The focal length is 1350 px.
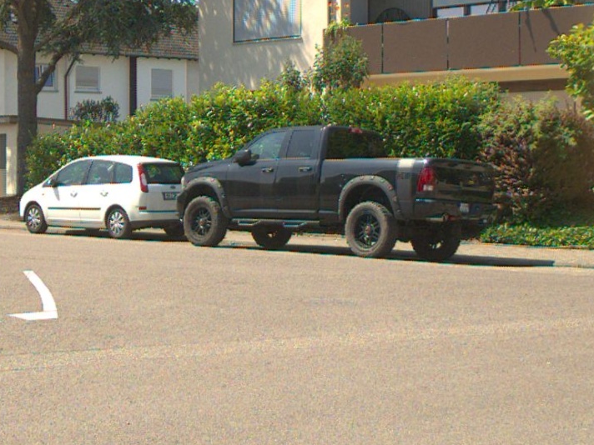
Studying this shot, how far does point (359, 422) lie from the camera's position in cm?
737

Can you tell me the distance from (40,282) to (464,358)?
745 centimetres

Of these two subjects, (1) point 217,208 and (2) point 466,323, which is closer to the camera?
(2) point 466,323

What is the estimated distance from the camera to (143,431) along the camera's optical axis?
6975mm

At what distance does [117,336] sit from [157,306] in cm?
230

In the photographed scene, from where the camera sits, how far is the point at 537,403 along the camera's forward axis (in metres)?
7.94

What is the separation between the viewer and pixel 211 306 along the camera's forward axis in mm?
13087

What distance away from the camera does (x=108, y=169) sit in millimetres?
27345

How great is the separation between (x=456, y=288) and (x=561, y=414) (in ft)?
24.1

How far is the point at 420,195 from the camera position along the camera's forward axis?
68.5 feet

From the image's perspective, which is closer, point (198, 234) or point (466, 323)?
point (466, 323)

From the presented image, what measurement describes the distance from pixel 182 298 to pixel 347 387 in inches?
220

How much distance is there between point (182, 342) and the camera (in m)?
10.5

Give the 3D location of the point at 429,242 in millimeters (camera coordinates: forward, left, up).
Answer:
(22858, -2164, -320)

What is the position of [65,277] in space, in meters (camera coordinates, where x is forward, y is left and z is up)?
(16.37, 2.83, -0.65)

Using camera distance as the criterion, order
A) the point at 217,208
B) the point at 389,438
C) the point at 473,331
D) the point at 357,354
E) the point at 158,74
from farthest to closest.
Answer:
the point at 158,74 > the point at 217,208 > the point at 473,331 > the point at 357,354 > the point at 389,438

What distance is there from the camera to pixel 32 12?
124 feet

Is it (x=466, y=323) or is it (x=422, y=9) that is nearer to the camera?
(x=466, y=323)

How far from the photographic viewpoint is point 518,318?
487 inches

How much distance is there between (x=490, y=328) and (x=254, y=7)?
25.6 m

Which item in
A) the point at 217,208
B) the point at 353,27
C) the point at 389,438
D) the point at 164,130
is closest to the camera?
the point at 389,438

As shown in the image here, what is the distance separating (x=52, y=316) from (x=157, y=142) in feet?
59.9

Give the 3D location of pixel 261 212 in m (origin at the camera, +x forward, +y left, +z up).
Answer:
(23.05, 0.60, 0.15)
